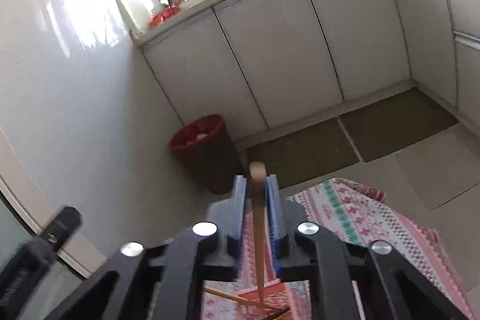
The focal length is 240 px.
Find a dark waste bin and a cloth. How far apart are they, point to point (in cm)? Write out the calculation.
Dark waste bin: at (203, 145), depth ≈ 92.5 cm
Cloth: at (351, 208), depth ≈ 42.0 cm
Gap in the image plane ≈ 40.4 cm
Depth gap = 92.5 - 42.0 = 50.5 cm
Straight-line distance = √(gap in the image plane² + depth gap²) = √(40.4² + 50.5²) = 64.7 cm
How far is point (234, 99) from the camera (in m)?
1.131
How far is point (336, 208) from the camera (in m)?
0.432
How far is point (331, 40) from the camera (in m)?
0.974
